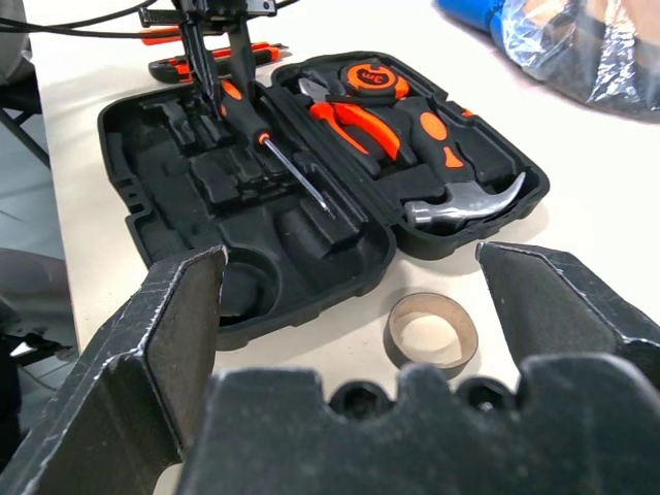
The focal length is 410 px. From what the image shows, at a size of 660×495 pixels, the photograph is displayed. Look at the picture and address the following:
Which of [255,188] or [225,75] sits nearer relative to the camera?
[255,188]

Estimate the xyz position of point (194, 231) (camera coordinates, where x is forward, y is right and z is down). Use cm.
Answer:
(26.6, -8.5, -1.0)

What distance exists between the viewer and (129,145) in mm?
318

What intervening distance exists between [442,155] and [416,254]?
97 millimetres

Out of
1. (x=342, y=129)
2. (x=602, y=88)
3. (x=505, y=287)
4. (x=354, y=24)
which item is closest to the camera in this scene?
(x=505, y=287)

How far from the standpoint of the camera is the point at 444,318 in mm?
246

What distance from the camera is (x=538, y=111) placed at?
0.439 m

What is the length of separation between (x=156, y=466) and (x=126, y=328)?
0.023 metres

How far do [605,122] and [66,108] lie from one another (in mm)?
541

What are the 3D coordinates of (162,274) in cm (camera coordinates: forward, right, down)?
(7.3, -2.9, 0.5)

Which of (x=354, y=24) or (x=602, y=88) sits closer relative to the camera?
(x=602, y=88)

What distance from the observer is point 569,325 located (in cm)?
6.7

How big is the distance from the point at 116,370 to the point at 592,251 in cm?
32.7

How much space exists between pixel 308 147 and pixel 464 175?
0.122m

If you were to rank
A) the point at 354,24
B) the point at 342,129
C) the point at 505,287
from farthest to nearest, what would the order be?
the point at 354,24 → the point at 342,129 → the point at 505,287

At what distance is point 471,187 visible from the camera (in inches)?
11.89

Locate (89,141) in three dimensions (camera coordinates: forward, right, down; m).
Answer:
(0.332, -0.194, -0.086)

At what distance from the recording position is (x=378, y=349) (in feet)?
0.758

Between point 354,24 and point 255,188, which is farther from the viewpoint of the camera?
point 354,24

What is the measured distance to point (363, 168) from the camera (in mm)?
307

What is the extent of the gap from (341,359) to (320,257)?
2.56 inches

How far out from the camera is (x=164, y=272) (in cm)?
7.3

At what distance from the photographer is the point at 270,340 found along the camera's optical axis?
0.745ft
